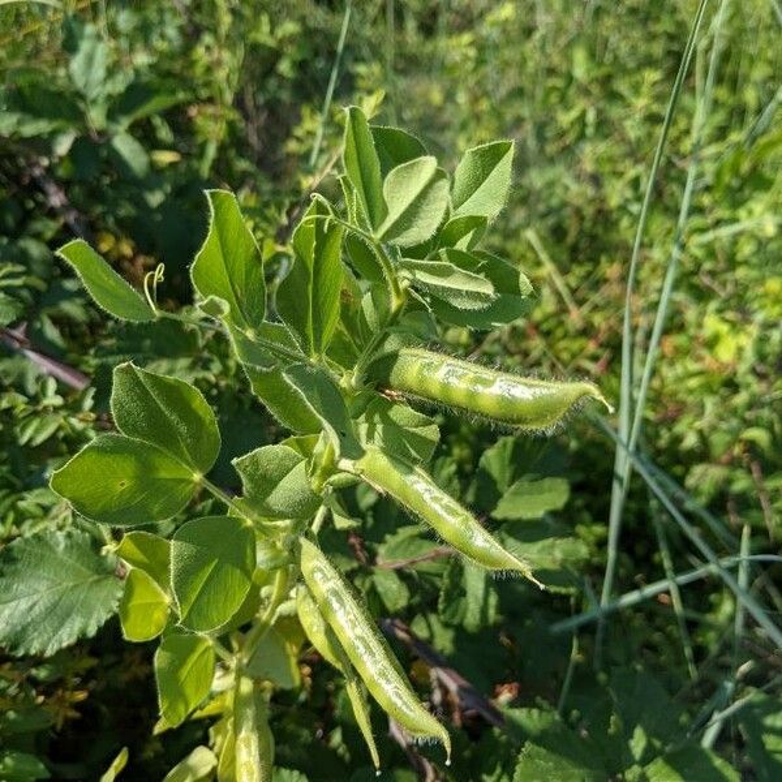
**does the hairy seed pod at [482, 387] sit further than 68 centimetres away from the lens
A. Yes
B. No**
B

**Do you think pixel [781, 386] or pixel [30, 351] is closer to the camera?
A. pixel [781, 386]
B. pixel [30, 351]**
B

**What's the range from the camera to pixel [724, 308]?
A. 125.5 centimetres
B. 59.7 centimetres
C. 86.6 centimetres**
B

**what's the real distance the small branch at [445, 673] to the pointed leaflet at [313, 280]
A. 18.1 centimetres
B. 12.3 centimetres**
A

